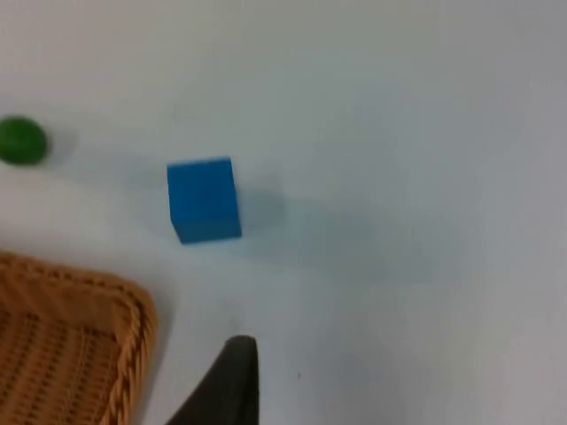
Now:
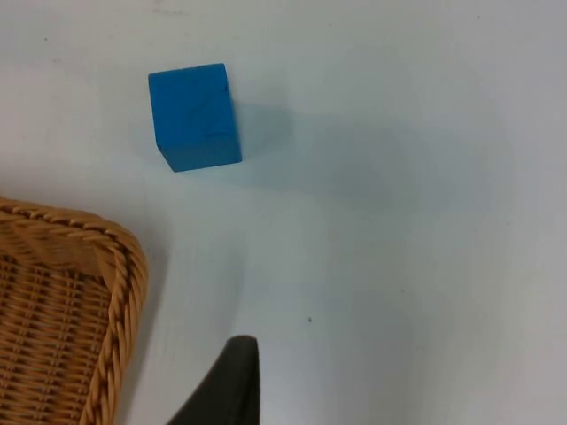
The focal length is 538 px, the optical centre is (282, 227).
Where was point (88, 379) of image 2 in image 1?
[95, 423]
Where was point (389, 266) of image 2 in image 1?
[367, 332]
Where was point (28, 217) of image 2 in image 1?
[58, 277]
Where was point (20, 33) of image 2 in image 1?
[58, 125]
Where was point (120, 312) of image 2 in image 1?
[132, 359]
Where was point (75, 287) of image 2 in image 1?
[89, 341]
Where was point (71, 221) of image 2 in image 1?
[95, 281]
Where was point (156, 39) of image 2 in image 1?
[173, 135]
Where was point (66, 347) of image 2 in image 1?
[76, 395]
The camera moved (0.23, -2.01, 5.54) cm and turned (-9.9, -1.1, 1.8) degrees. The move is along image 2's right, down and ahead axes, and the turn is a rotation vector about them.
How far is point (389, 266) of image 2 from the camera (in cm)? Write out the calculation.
Match in image 1: (367, 332)
Lens distortion: small
Without the rotation = (367, 332) rotated by (9.9, 1.1, -1.8) degrees = (378, 235)
Shift in y = 235 - 266 = -31 px
Pixels from centre = 235 - 227 = 8 px
Depth = (focal length * move down - pixels from centre * move ahead) / shift = (538 * (-2.01) - 8 * 5.54) / (-31) = (-1081.38 - 44.32) / (-31) = -1125.7 / (-31) = 36.3 cm
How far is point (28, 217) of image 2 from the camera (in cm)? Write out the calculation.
Match in image 1: (58, 277)
Lens distortion: small
Without the rotation = (58, 277) rotated by (9.9, 1.1, -1.8) degrees = (71, 191)
Shift in x = 71 - 28 = 43 px
Pixels from centre = 71 - 282 = -211 px
Depth = (focal length * move right - pixels from centre * move ahead) / shift = (538 * 0.23 - (-211) * 5.54) / 43 = (123.74 - (-1168.94)) / 43 = 1292.68 / 43 = 30.1 cm
